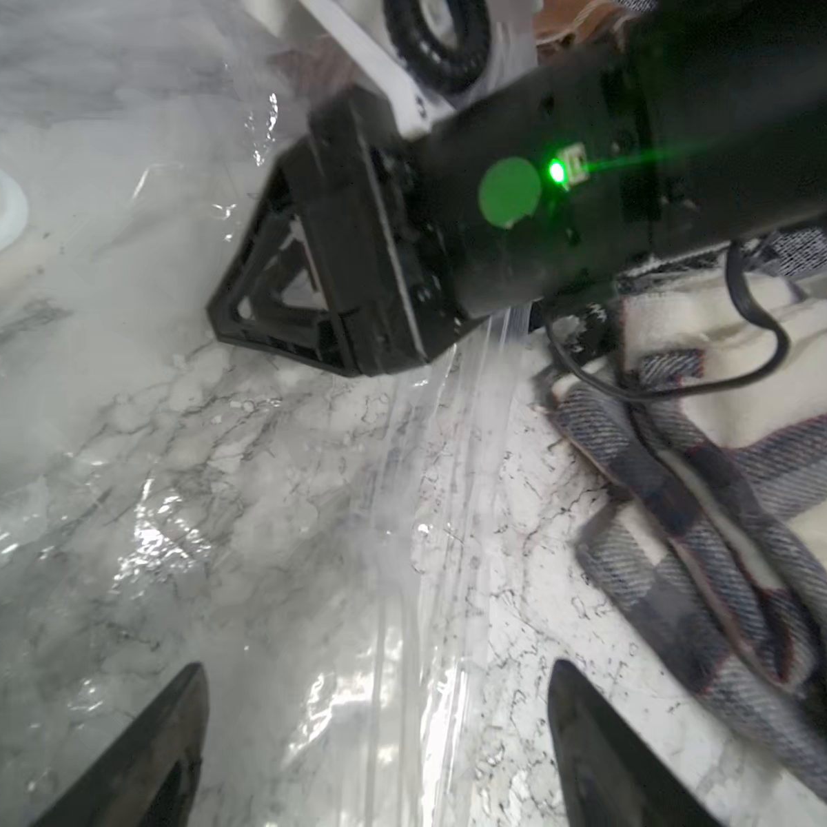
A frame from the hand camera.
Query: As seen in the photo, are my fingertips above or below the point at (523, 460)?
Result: below
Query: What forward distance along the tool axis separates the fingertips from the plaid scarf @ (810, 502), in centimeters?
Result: 12.0
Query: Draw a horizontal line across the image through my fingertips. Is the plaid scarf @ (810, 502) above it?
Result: yes
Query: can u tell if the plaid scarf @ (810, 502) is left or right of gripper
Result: right
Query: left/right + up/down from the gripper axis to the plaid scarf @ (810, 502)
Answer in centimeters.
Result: 21.4 right; 4.6 down
